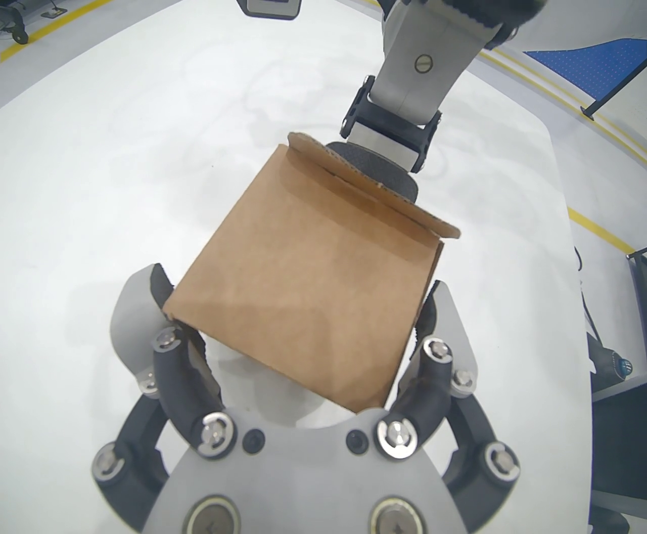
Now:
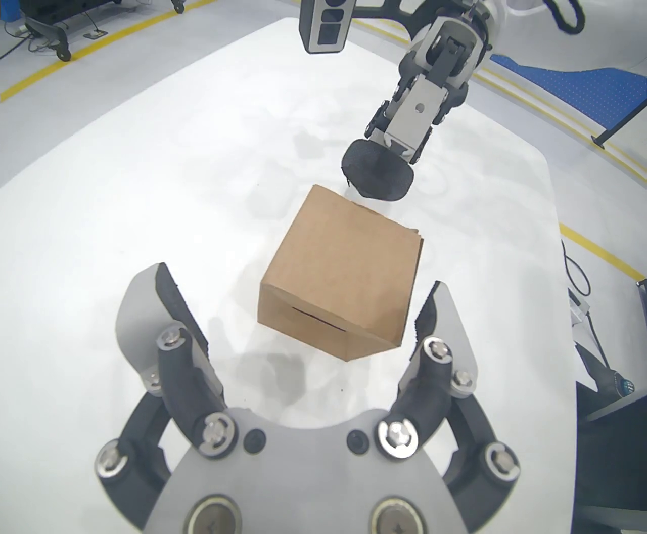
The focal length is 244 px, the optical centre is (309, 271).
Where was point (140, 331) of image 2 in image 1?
on the gripper
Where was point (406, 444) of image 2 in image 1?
on the gripper
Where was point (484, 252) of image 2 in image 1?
[485, 240]
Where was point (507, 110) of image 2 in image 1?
[495, 81]
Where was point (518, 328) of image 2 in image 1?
[524, 328]
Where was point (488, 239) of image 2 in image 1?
[489, 224]
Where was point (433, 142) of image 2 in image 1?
hidden
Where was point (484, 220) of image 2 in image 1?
[484, 202]
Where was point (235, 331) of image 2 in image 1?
hidden
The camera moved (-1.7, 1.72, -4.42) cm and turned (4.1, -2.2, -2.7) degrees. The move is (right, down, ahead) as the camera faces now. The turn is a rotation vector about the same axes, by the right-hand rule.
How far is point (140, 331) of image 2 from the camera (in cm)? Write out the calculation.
In image 1: it moves with the camera, so can't triangulate
Depth ≈ 7.6 cm
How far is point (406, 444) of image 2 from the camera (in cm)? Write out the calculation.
In image 1: it moves with the camera, so can't triangulate
Depth ≈ 5.5 cm
